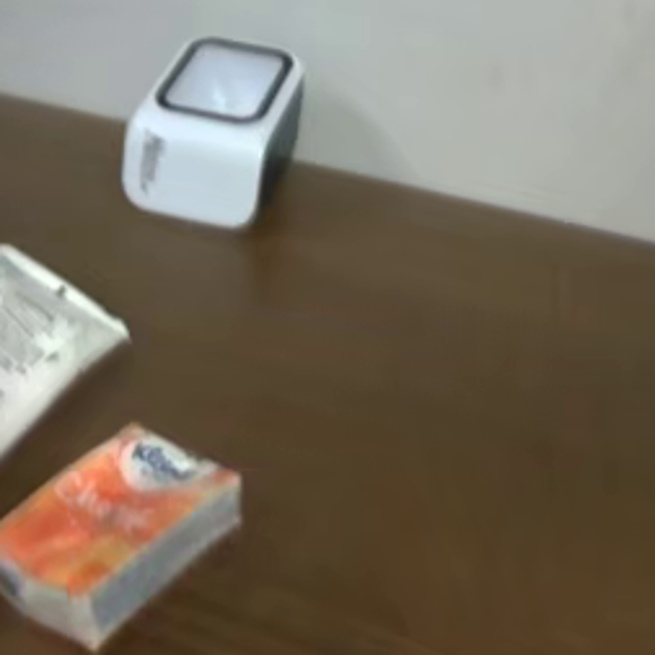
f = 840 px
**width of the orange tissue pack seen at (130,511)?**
Roughly 3.0 inches.

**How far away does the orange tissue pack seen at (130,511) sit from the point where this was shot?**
Roughly 11.4 inches.

